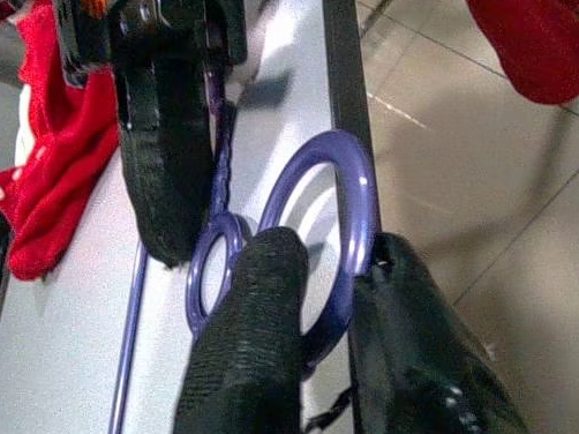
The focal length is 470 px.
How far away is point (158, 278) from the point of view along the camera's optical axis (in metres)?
0.22

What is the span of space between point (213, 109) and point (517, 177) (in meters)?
0.82

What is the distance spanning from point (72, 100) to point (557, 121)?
822mm

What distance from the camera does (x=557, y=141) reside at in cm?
83.9

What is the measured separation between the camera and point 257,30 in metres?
0.20

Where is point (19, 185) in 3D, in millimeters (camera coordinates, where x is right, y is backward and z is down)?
(-227, -389, -26)

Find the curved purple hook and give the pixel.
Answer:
(347, 234)

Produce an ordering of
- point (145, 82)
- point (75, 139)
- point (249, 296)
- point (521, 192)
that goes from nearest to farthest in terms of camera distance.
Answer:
point (249, 296) < point (145, 82) < point (75, 139) < point (521, 192)

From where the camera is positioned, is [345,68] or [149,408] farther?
[149,408]

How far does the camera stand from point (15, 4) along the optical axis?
0.462 ft

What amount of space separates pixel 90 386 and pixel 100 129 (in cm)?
17.4

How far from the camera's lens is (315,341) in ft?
0.31

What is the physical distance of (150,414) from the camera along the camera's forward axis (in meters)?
0.19

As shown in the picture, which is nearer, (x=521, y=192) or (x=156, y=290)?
(x=156, y=290)

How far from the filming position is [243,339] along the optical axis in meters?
0.06

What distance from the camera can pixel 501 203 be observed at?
89.2 centimetres

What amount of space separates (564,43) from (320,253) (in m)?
0.23

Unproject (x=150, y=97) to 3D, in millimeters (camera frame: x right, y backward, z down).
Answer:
(-48, -161, -41)
